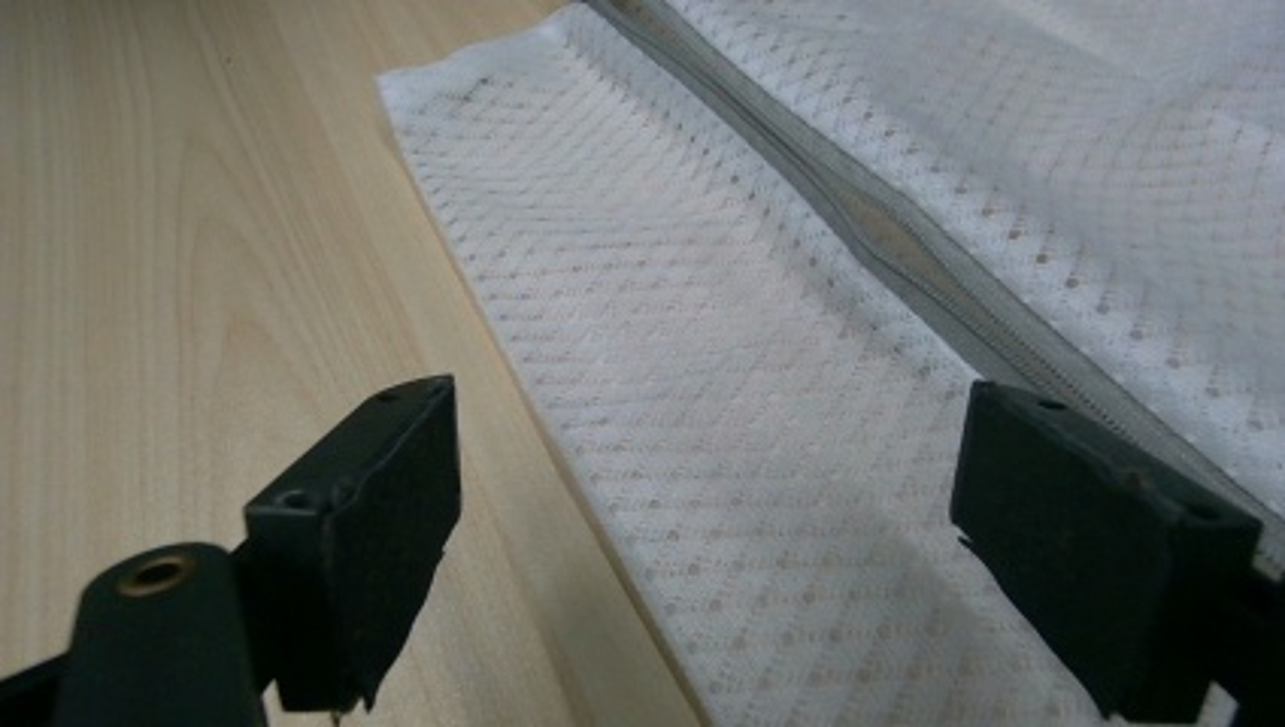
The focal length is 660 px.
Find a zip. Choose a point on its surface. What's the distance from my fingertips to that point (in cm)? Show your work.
Where the fingertips would meet: at (693, 401), depth ≈ 11.2 cm
Zip: at (910, 258), depth ≈ 13.5 cm
Forward = object depth − fingertip depth = 13.5 − 11.2 = 2.3 cm
Right of the fingertips ≈ 4.6 cm
Down from the fingertips ≈ -2.8 cm
Total distance = √(forward² + right² + down²) = √(2.3² + 4.6² + (-2.8)²) = 5.9 cm
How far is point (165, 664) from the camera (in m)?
0.048
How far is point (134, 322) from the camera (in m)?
0.161
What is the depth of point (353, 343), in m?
0.151
